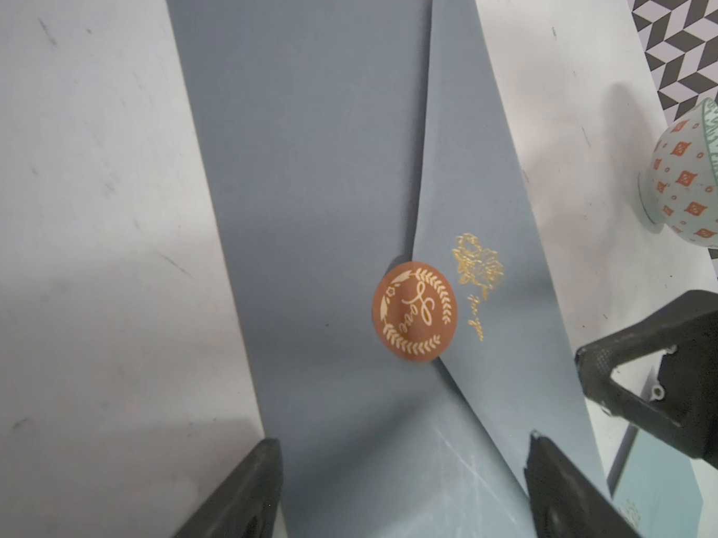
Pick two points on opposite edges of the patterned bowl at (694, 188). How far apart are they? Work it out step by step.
True size ~ 10.4 cm
Edge pixels: (678, 119), (706, 246)
Apparent size = sqrt((706 - 678)**2 + (246 - 119)**2) = 130 px
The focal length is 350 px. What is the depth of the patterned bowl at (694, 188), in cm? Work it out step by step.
Distance from the camera = focal length * true size / apparent size = 350 * 10.4 / 130 = 28.0 cm
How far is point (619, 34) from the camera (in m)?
0.37
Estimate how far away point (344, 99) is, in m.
0.14
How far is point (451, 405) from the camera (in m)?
0.14
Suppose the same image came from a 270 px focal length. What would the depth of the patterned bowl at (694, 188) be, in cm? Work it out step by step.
Distance from the camera = focal length * true size / apparent size = 270 * 10.4 / 130 = 21.6 cm
